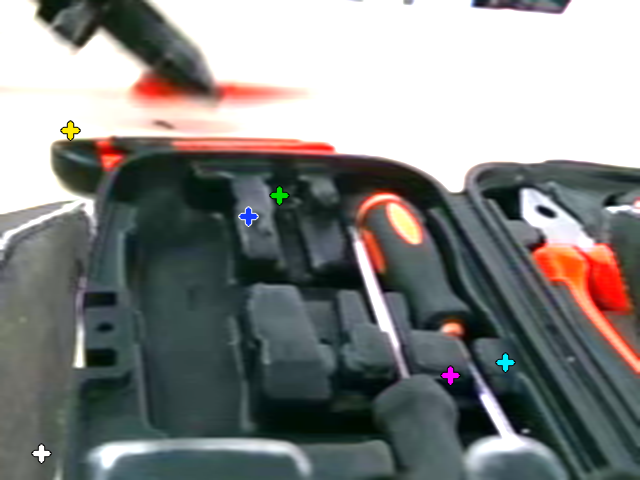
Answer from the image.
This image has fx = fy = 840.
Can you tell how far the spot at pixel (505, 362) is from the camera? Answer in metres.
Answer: 0.264 m
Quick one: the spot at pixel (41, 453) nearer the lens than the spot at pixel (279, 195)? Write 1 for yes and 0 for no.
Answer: 1
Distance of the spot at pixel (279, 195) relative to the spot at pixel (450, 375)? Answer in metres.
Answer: 0.128 m
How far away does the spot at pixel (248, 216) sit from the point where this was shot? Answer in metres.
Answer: 0.320 m
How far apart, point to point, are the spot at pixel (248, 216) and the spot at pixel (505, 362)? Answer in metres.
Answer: 0.113 m
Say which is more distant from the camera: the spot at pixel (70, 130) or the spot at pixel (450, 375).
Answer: the spot at pixel (70, 130)
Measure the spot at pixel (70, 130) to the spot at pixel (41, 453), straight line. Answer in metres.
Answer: 0.374 m
